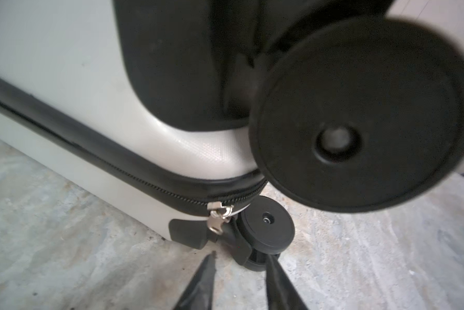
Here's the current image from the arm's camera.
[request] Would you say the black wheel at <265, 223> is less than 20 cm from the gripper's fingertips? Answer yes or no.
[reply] Yes
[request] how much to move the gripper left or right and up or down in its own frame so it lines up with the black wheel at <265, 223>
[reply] 2.4 cm right; 3.0 cm down
